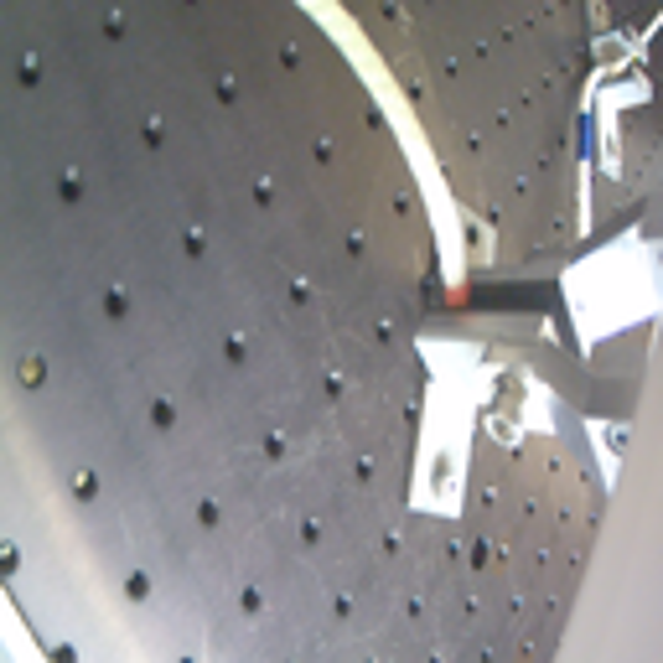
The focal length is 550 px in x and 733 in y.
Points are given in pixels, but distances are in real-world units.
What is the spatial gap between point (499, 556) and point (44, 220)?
0.669 ft

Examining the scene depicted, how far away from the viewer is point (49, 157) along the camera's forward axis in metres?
0.12

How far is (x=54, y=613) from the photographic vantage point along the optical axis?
12.1cm

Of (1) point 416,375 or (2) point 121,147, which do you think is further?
(1) point 416,375

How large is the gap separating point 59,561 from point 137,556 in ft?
0.07

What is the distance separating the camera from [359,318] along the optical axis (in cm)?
18.2

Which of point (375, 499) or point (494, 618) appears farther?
point (494, 618)

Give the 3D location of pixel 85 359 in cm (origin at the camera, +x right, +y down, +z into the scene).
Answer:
(-6.1, 0.5, 12.9)

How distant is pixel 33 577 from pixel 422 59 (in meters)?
0.19

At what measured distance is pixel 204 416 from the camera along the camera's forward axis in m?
0.15

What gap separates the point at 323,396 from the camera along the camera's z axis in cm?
17.3

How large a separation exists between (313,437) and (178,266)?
57 millimetres

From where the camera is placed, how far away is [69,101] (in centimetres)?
12.8

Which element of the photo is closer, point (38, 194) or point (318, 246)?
point (38, 194)

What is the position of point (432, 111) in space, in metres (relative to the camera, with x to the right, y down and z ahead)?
(0.041, -0.066, 0.208)

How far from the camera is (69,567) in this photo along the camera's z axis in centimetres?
12.4

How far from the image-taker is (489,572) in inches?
8.72

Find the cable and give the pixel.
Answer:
(416, 157)
